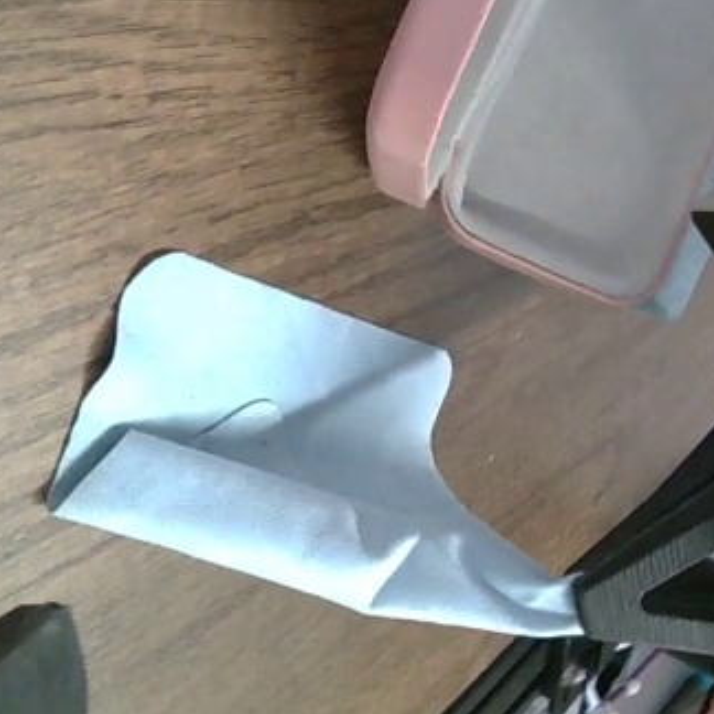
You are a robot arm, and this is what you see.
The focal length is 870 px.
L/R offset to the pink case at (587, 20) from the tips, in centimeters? 4.8 cm to the right
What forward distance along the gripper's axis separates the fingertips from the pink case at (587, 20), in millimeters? Around 191 mm
